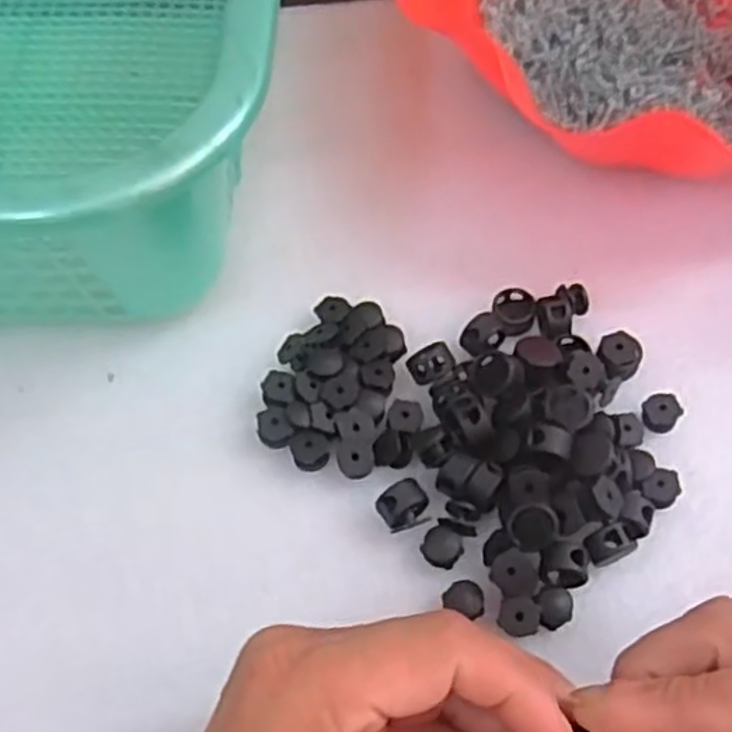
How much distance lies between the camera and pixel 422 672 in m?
0.20

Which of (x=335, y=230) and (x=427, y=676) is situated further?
(x=335, y=230)

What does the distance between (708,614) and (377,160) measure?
0.809 ft

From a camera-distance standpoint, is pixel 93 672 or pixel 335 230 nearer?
pixel 93 672

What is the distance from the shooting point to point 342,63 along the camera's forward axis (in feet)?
1.38

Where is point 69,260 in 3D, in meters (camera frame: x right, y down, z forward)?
(-0.094, -0.032, 0.293)

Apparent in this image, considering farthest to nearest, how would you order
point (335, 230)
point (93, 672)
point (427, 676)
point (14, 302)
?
point (335, 230) → point (14, 302) → point (93, 672) → point (427, 676)

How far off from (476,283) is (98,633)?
0.19 meters

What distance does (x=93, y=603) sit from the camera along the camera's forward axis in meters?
0.30

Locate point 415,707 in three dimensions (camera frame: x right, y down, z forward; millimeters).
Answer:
(12, 82, 201)

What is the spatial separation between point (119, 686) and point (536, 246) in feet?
0.75

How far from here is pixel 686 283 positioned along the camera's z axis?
34.3 cm

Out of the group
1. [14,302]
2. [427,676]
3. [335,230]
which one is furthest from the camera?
[335,230]

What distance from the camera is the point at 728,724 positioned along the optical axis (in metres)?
0.19

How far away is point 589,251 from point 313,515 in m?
0.15

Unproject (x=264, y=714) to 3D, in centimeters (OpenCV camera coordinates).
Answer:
(-2.3, 8.1, 19.6)

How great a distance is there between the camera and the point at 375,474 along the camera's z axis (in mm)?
311

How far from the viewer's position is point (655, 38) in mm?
398

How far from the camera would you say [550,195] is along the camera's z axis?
0.37 m

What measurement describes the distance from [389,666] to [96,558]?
0.467ft

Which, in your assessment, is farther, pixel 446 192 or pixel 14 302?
pixel 446 192

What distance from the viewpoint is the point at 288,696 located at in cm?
19.6

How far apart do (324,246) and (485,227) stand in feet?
0.22
